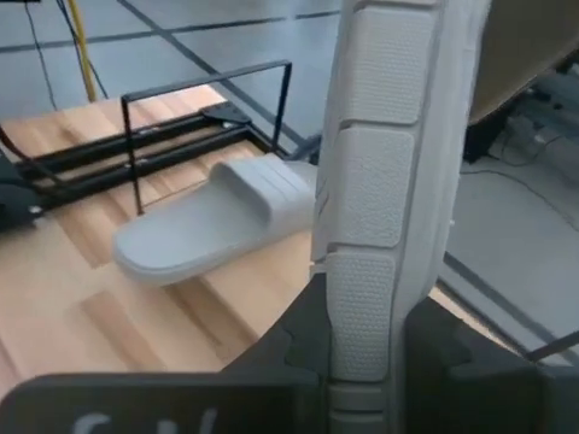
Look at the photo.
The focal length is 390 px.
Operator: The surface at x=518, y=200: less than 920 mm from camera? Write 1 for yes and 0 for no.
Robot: 0
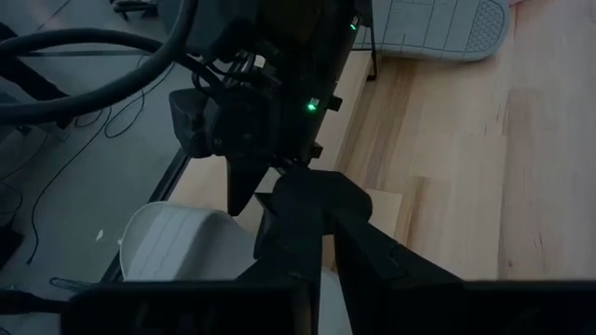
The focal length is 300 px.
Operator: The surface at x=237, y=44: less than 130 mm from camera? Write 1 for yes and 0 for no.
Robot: 0
